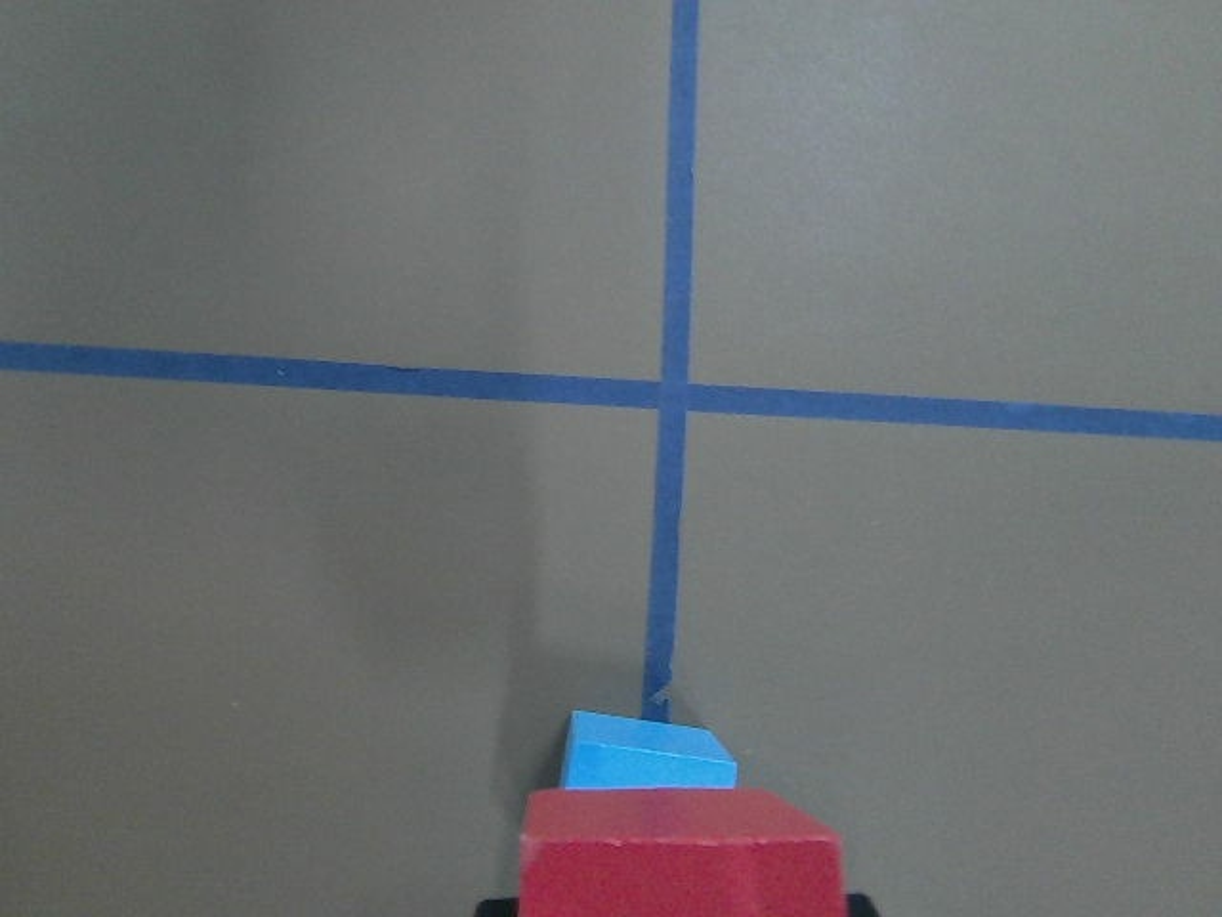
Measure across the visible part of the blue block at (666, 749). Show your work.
Real size ~ 4.9 cm
Endpoints: (566, 749), (724, 749)
Apparent size = 724 - 566 = 158 px
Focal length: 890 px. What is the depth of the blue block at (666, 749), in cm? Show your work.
Depth = focal length * real size / apparent size = 890 * 4.9 / 158 = 27.6 cm
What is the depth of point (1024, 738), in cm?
29.5
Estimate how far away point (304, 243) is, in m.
0.300
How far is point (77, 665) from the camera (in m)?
0.282
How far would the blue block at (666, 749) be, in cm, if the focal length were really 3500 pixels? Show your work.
Depth = focal length * real size / apparent size = 3500 * 4.9 / 158 = 108.5 cm
